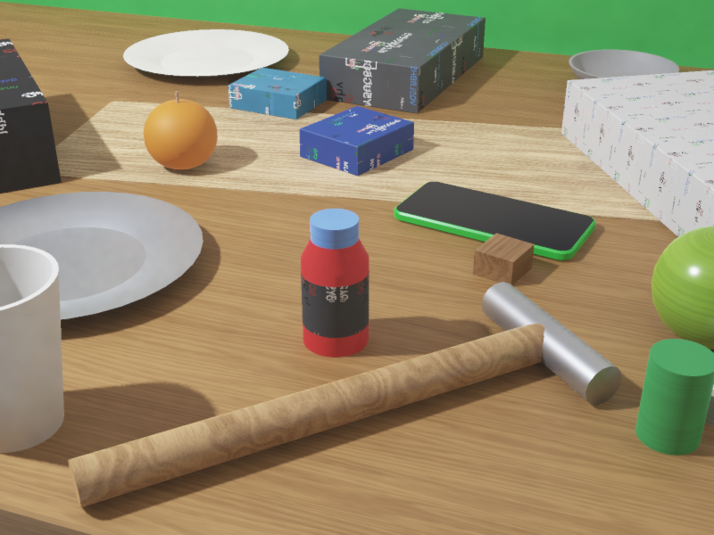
**Tell me if the plate at 104,244 is farther away than the box at 278,93.**
no

**Between the spot at 95,525 and the spot at 167,26, which is nearer the lens?**
the spot at 95,525

**how far behind the spot at 1,349, depth-wise, is the spot at 372,167?**
approximately 38.3 centimetres

**how far away is the hammer at 353,399 from the camera in this shot**
approximately 52.3 centimetres

**How distant is the box at 278,93 from the plate at 104,244?**
approximately 31.7 centimetres

**how far away is the hammer at 353,399 from the cylinder at 676,396**
approximately 17.4 centimetres

**How far is the cylinder at 676,396 from where the picture was taken?**
approximately 49.5 centimetres

